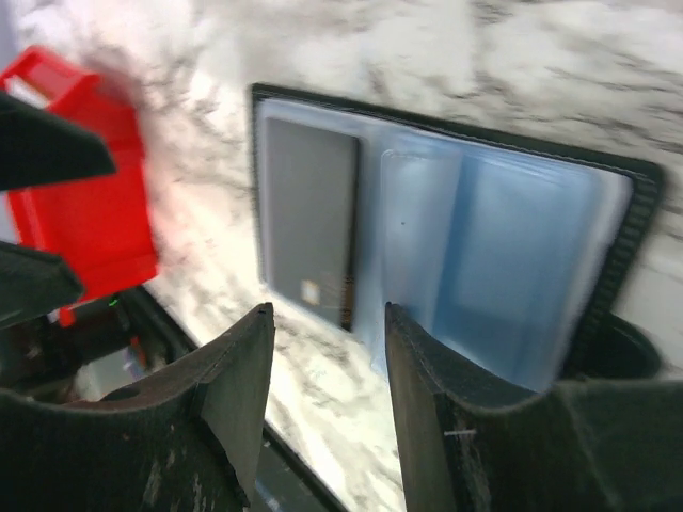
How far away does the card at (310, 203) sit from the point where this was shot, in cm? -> About 17.4cm from the camera.
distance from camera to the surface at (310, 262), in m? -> Around 0.187m.
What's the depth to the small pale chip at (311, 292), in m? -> 0.194m or so.
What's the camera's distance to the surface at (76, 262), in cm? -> That's 30.8cm.
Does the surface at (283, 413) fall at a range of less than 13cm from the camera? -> no
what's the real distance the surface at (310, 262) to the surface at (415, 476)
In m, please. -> Estimated: 0.114m.
